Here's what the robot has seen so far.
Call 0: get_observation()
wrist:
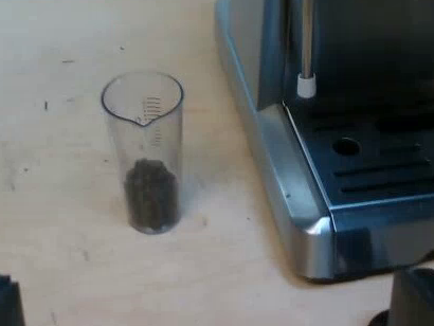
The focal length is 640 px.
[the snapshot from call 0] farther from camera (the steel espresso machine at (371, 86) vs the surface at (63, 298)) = the steel espresso machine at (371, 86)
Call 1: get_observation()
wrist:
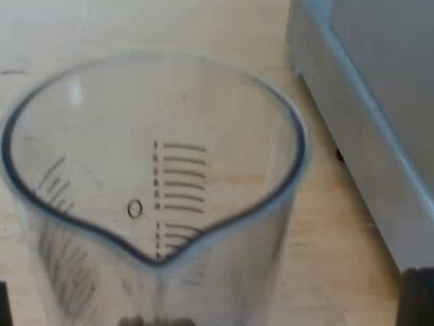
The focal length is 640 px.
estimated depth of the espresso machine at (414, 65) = 20 cm
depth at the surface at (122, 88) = 13 cm
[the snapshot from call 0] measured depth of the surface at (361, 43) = 46 cm
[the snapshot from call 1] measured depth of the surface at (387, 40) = 22 cm
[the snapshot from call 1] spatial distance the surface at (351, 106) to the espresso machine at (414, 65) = 5 cm
